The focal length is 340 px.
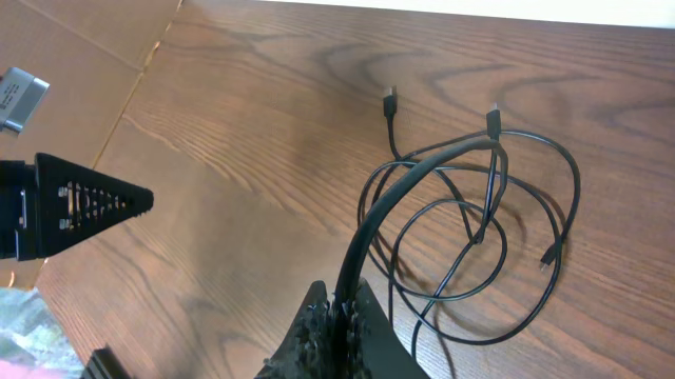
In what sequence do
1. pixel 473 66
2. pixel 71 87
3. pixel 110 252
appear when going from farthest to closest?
pixel 71 87 → pixel 110 252 → pixel 473 66

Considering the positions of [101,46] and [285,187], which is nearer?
[285,187]

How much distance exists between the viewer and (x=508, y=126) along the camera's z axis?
0.399m

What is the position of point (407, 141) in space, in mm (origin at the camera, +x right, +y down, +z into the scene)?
(98, -61, 456)

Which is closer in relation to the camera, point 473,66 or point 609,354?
point 609,354

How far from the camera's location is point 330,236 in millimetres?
471

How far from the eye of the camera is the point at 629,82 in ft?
1.159

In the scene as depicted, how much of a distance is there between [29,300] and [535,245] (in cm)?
110.0

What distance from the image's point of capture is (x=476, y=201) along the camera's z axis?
394 mm

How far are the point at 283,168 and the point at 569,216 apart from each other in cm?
38.1

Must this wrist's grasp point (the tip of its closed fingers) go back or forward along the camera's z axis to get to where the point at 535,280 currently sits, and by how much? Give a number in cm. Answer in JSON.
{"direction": "forward", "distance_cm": 25.1}

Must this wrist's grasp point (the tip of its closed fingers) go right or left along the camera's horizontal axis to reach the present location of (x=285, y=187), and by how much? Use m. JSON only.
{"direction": "left", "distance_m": 0.076}

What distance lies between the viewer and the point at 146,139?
75.8cm

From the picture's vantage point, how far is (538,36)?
411mm

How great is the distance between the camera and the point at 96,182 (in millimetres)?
238

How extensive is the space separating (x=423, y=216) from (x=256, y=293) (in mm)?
268

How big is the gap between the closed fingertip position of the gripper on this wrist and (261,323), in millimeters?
434

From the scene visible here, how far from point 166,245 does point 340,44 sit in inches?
18.62

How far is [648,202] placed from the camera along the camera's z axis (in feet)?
1.051

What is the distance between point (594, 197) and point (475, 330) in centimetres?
18.1

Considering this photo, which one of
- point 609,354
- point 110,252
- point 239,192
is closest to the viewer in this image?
point 609,354

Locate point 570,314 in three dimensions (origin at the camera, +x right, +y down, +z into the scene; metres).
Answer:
(0.226, 0.122, 0.325)

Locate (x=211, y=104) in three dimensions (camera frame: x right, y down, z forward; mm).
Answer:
(-244, -165, 680)

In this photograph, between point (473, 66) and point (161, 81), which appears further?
point (161, 81)

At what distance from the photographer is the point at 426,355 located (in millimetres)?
374

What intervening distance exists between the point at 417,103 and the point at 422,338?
0.969 feet

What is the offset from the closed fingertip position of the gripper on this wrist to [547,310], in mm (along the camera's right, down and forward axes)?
(210, 86, 239)
